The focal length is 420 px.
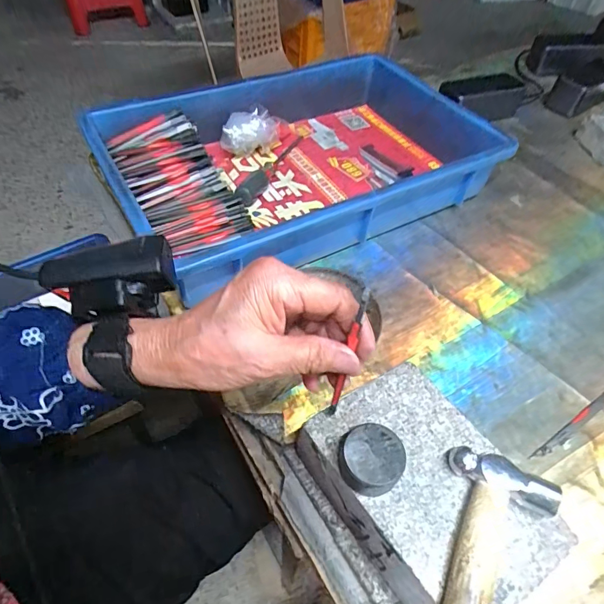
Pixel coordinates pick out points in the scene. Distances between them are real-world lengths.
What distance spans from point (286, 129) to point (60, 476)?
1.593 ft

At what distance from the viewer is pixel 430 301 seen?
0.433 meters

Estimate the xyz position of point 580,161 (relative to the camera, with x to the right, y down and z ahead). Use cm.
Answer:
(39.8, -20.1, 60.6)

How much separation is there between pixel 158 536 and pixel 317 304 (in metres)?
0.247

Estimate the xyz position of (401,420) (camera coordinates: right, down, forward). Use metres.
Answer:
(0.068, 0.080, 0.289)

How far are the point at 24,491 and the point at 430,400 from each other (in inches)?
12.57

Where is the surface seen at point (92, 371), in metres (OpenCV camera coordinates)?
(-0.114, 0.038, 0.230)

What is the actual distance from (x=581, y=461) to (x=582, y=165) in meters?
0.452

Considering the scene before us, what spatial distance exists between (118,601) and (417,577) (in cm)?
22.3

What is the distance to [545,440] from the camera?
13.63 inches

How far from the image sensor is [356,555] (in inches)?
11.08

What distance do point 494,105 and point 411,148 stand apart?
0.526 ft

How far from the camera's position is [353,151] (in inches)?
23.34

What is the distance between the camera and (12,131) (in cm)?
143.0

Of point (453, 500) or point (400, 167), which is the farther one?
point (400, 167)

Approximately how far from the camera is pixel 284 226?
37.4 cm

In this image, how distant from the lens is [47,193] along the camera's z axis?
49.97 inches

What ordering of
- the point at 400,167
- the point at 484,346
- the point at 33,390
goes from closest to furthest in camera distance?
1. the point at 33,390
2. the point at 484,346
3. the point at 400,167

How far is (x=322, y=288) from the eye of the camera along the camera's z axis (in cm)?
22.9

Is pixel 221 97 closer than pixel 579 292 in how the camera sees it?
No

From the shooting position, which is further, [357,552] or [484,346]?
[484,346]

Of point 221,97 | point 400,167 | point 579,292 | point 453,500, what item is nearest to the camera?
point 453,500

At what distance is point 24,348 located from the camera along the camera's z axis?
23.3cm
